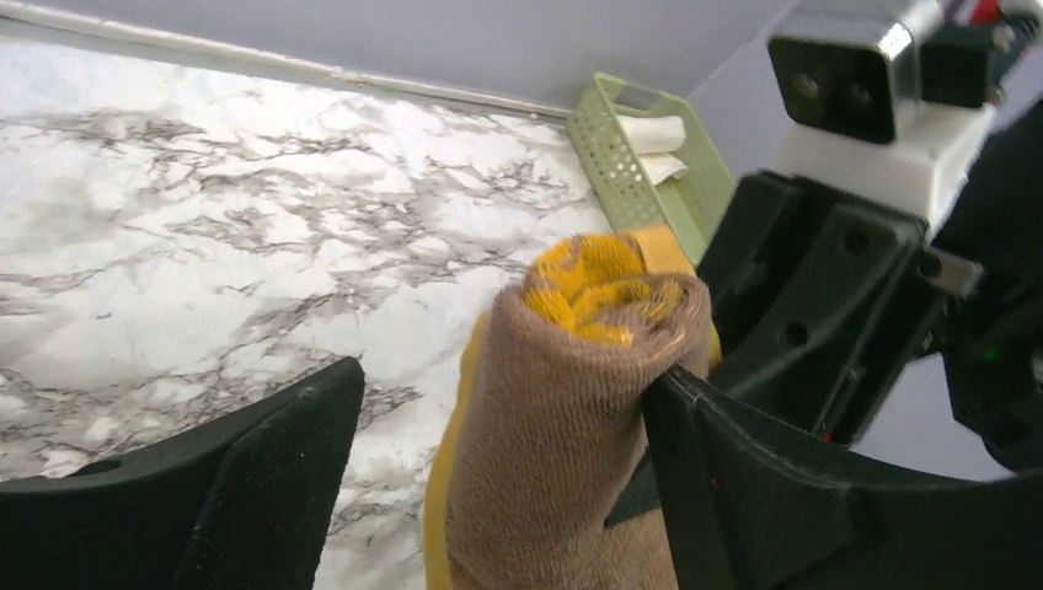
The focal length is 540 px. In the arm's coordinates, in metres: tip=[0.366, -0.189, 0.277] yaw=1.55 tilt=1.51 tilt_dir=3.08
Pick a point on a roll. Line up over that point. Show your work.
Roll: at (560, 418)
Where the gripper would land: (500, 367)
Offset right in the image: about 0.003 m
Offset up in the image: about -0.022 m
Image right, in the arm's axes = (cos(yaw), sin(yaw)) = (cos(1.55), sin(1.55)) = (0.021, 1.000)
Image up, in the arm's axes = (-sin(yaw), cos(yaw)) = (-1.000, 0.021)
Move = offset right * image right + offset up * image up = 0.003 * (0.021, 1.000) + (-0.022) * (-1.000, 0.021) = (0.022, 0.003) m
New position = tip + move = (0.366, -0.189) + (0.022, 0.003) = (0.388, -0.186) m
Distance to move = sqrt(0.022^2 + 0.003^2) = 0.022 m
Lined up already (within 0.02 m)? 0.022 >= 0.02, so no
